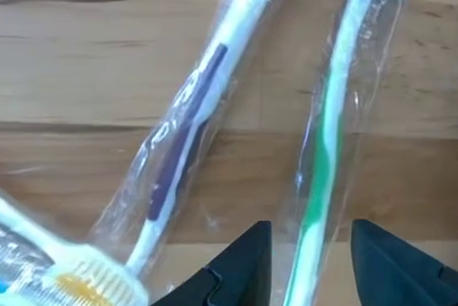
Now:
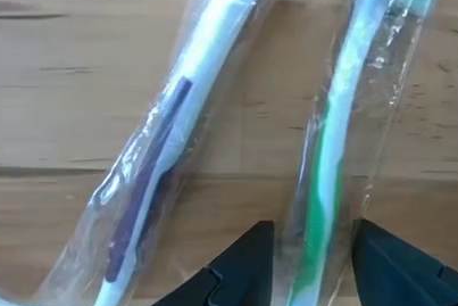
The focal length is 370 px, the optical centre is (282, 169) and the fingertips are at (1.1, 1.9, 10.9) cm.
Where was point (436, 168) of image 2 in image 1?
[417, 127]
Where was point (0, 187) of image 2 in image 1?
[63, 141]
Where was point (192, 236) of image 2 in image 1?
[219, 184]
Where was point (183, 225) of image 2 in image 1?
[212, 175]
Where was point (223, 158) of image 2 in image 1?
[245, 117]
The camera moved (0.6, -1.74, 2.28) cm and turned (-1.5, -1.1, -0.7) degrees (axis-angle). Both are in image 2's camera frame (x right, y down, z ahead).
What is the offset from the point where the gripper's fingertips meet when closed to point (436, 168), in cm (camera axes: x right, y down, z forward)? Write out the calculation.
Same point in image 1: (417, 127)
Lens distortion: small
Corrected for the turn = (417, 127) rotated by (1.5, 1.1, 0.7) degrees = (426, 119)
Parallax in y = 119 - 168 = -49 px
Pixels from centre = 119 - 169 = -50 px
Depth = (focal length * move down - pixels from centre * move ahead) / parallax = (370 * (-1.74) - (-50) * 2.28) / (-49) = (-643.8 - (-114)) / (-49) = -529.8 / (-49) = 10.8 cm
Right of the camera = (x - centre x) * depth / focal length = (436 - 282) * 10.8 / 370 = 4.5 cm
Down from the camera = (y - centre y) * depth / focal length = (168 - 169) * 10.8 / 370 = 0.0 cm
Offset = (right, down, depth) - fingertips = (4.5, 0.0, 10.8) - (1.1, 1.9, 10.9) = (3.4, -1.9, -0.1) cm
Would closing now pinch that exact spot? maybe
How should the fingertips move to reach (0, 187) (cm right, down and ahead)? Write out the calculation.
Same point in image 1: (63, 141)
Lens distortion: small
Corrected for the turn = (63, 141) rotated by (1.5, 1.1, 0.7) degrees = (72, 129)
Parallax in x = 72 - 0 = 72 px
Pixels from centre = 72 - 282 = -210 px
Depth = (focal length * move right - pixels from centre * move ahead) / parallax = (370 * 0.6 - (-210) * 2.28) / 72 = (222 - (-478.8)) / 72 = 700.8 / 72 = 9.7 cm
Right of the camera = (x - centre x) * depth / focal length = (0 - 282) * 9.7 / 370 = -7.4 cm
Down from the camera = (y - centre y) * depth / focal length = (187 - 169) * 9.7 / 370 = 0.5 cm
Offset = (right, down, depth) - fingertips = (-7.4, 0.5, 9.7) - (1.1, 1.9, 10.9) = (-8.5, -1.4, -1.2) cm
Would closing now pinch that exact spot? no
